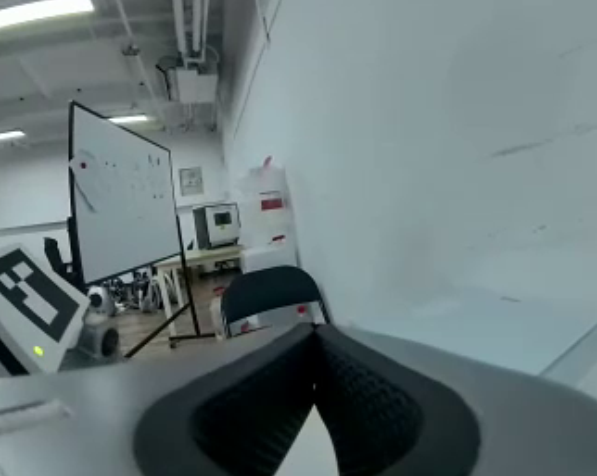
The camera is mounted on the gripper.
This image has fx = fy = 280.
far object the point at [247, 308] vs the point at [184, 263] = point at [184, 263]
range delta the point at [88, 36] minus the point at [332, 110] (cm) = 142.2
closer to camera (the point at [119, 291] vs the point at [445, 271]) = point at [445, 271]
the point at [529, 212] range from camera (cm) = 35.9
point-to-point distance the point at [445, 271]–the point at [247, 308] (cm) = 84.4
